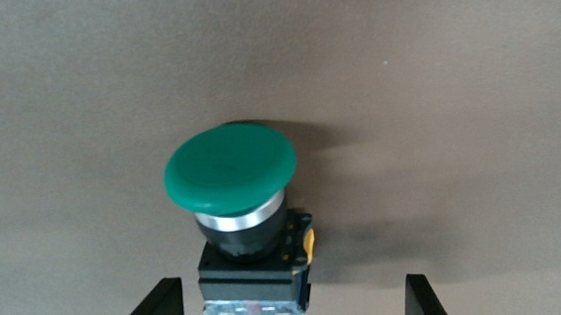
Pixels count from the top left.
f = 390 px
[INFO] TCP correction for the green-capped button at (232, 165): left 2 centimeters, up 6 centimeters
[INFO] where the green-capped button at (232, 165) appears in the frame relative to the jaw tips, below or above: above
